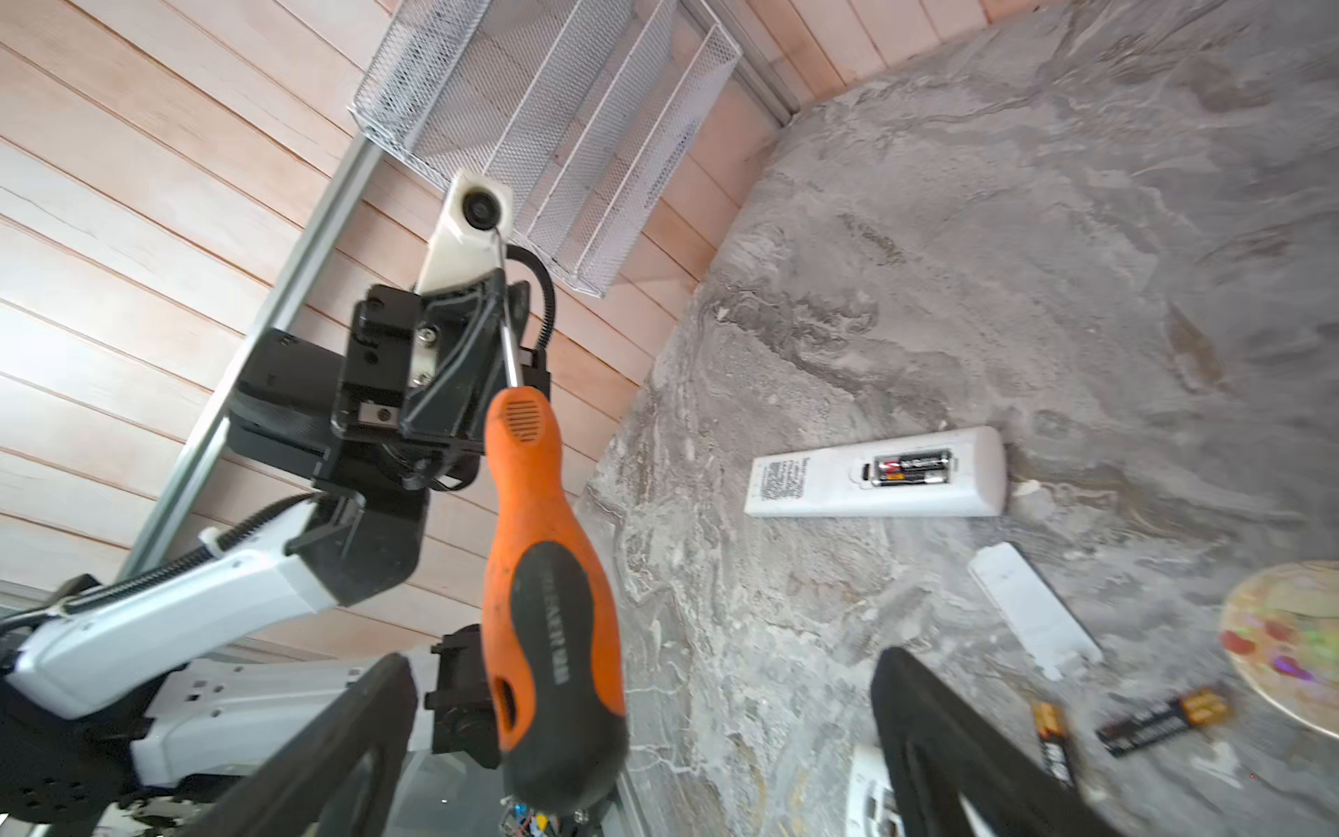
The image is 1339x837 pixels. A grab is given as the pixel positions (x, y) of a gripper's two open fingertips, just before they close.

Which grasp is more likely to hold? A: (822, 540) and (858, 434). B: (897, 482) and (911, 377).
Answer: A

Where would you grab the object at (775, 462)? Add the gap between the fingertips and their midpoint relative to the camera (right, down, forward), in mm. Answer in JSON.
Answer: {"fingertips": [[852, 536], [861, 439]], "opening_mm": 70, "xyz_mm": [157, 50, 335]}

